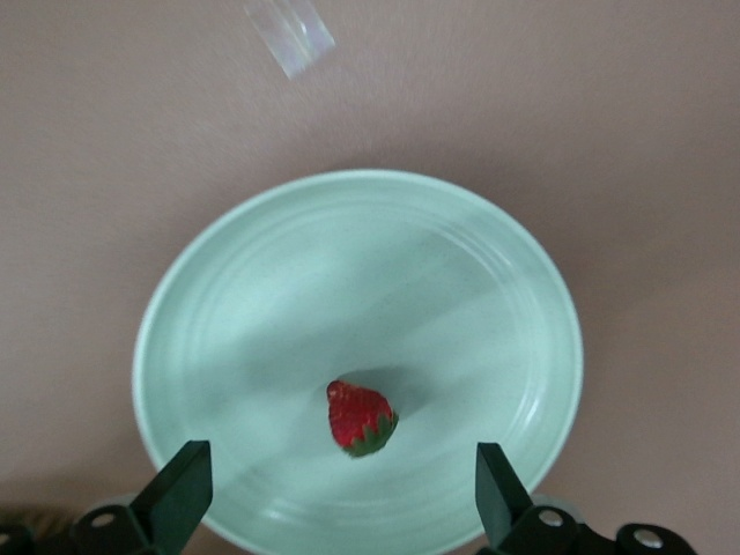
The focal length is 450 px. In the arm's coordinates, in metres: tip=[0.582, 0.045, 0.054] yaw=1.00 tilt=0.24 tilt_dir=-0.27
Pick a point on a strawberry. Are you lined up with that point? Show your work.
Strawberry: pixel (361, 420)
Where the gripper would land: (343, 379)
Error right in the picture ≈ 0.007 m
Error up in the picture ≈ -0.011 m
Picture right, in the arm's axes = (cos(yaw), sin(yaw)) = (cos(1.00), sin(1.00)) = (0.540, 0.841)
Picture up, in the arm's axes = (-sin(yaw), cos(yaw)) = (-0.841, 0.540)
Move = error right * picture right + error up * picture up = 0.007 * (0.540, 0.841) + (-0.011) * (-0.841, 0.540) = (0.013, 0.000) m
Target = tip + move = (0.582, 0.045) + (0.013, 0.000) = (0.595, 0.045) m
Length of the move = sqrt(0.013^2 + 0.000^2) = 0.013 m
Lined up (within 0.02 m)? 0.013 < 0.02, so yes
